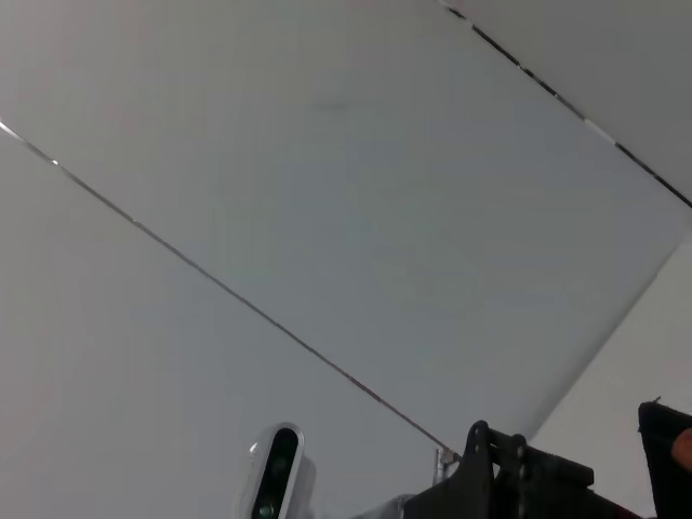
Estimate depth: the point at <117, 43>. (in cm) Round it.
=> 68
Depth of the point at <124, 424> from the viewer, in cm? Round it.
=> 71
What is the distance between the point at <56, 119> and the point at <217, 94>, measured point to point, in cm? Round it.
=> 16
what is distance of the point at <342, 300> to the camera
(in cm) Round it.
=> 73
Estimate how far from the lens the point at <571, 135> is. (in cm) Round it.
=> 76
